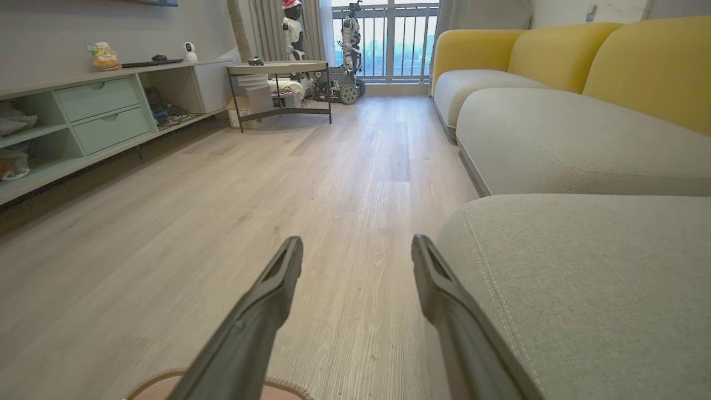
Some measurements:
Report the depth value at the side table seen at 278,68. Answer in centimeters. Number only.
205.8
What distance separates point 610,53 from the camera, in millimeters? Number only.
1224
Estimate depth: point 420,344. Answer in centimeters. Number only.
61.1
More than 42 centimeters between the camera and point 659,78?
yep
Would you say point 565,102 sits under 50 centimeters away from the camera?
nope
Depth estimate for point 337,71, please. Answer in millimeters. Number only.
3126
